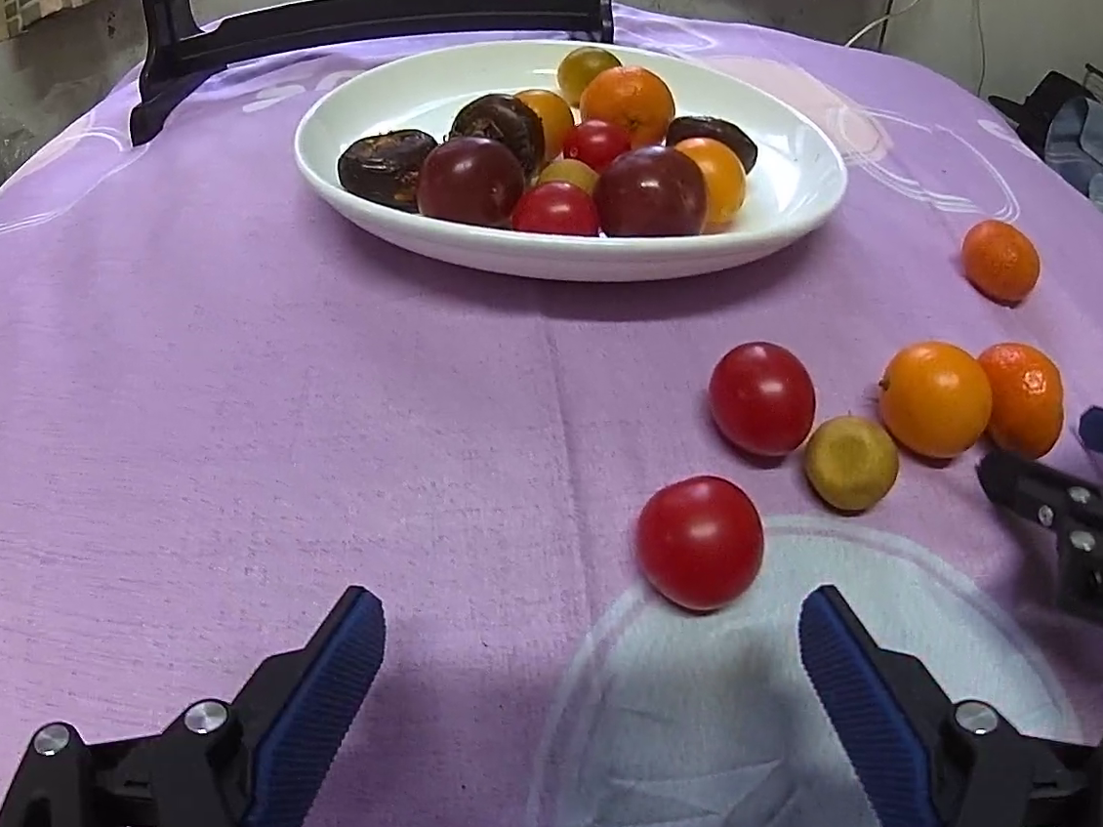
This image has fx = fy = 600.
Query: Laying a cloth over one half of the frame, right or left, which half leaves the small yellow fruit at (851, 458) covered?
Result: right
Query: Is less or more of the small yellow fruit at (851, 458) found on the photo's left half than on its right half?
Result: less
